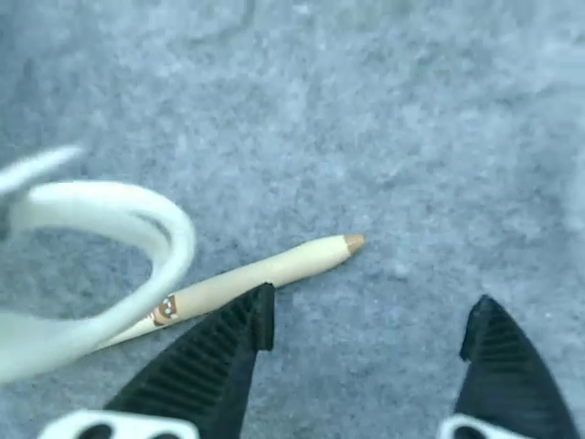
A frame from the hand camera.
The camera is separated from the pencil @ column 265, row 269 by 14 cm.
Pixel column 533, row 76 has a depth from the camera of 11 cm.
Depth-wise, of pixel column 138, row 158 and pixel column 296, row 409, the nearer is pixel column 138, row 158.
